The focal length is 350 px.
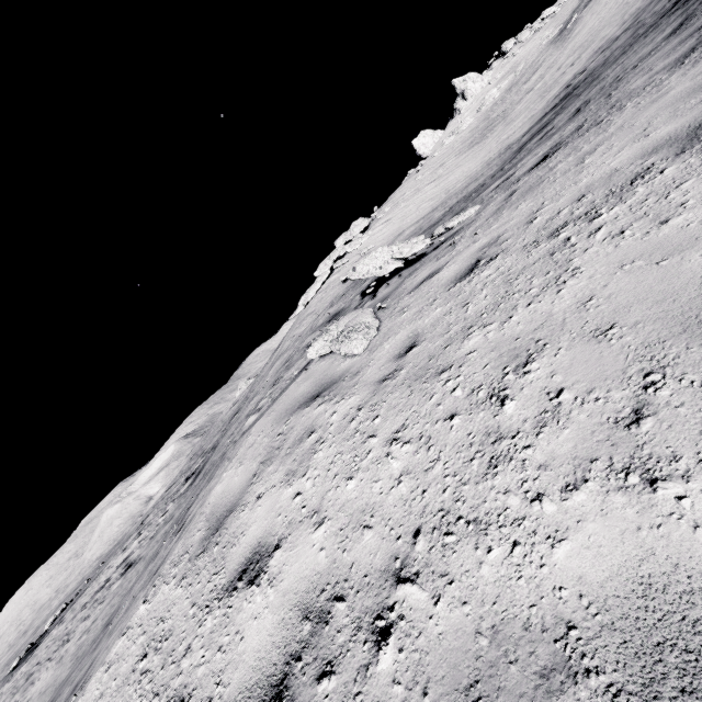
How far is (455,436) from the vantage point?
6.89 ft

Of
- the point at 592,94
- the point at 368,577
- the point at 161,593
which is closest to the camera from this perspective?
the point at 368,577

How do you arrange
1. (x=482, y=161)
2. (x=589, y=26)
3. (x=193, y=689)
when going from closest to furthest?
(x=193, y=689)
(x=482, y=161)
(x=589, y=26)

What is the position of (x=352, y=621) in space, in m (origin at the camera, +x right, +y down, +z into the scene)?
(0.01, 1.37, 1.77)

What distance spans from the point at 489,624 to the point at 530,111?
23.6m

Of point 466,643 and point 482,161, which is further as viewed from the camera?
point 482,161

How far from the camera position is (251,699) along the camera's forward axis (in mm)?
1907

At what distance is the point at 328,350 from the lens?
4.94 metres

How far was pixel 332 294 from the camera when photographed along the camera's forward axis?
16.3 m

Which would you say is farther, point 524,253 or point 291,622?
point 524,253

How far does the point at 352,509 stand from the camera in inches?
92.0

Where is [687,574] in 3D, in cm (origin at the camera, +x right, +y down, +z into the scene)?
(101, 67, 105)

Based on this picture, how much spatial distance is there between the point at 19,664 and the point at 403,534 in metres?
32.5

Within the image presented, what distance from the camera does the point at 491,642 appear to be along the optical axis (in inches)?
50.8

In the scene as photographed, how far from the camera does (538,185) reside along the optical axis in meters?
5.07

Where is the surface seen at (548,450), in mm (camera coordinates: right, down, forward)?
(913, 458, 1619)

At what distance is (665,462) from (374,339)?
3.35m

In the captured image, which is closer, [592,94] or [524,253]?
[524,253]

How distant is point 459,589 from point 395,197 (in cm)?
3046

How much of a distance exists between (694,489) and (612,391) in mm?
510

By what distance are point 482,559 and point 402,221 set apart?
19.3m

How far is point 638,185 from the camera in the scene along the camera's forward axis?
9.50ft

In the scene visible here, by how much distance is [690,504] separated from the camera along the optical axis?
3.76ft
